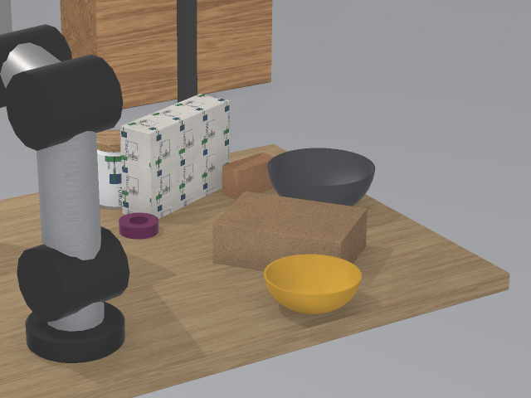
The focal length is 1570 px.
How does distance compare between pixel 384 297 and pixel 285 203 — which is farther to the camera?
pixel 285 203

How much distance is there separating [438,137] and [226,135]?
97.08 inches

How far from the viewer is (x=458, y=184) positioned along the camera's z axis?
463.4 cm

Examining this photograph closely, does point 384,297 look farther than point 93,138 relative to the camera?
Yes

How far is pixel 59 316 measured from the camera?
2042mm

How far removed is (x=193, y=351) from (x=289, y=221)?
13.07 inches

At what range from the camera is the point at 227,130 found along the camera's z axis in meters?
2.633

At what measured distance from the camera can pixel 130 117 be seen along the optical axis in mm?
5162

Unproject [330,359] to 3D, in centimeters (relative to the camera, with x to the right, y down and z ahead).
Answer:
(15.0, 36.9, 360.1)

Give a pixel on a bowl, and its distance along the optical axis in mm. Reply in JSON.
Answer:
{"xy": [322, 173], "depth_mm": 2642}

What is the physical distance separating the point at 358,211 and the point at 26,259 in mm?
571

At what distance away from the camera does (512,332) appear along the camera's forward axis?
374.1cm

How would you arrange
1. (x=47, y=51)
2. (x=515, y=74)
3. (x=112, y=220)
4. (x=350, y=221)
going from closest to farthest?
(x=47, y=51)
(x=350, y=221)
(x=112, y=220)
(x=515, y=74)

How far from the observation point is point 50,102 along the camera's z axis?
6.339 ft

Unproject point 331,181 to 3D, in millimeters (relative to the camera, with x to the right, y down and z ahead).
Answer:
(111, -30, 2636)

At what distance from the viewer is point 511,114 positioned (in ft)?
17.165

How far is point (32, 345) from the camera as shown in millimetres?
2085

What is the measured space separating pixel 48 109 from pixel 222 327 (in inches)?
16.80
